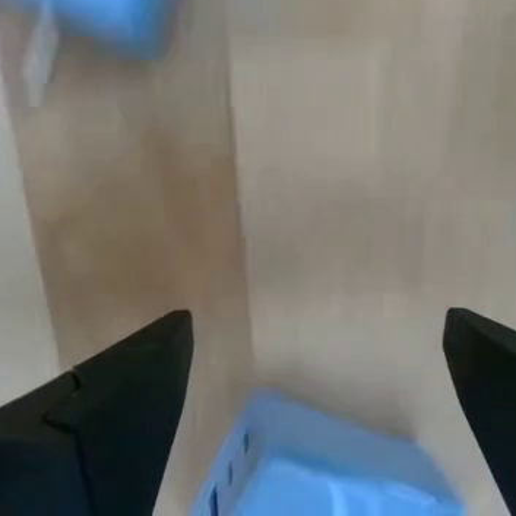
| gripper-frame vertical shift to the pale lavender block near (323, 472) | 2.0 inches down |
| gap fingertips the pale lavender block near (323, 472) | 2.1 inches |
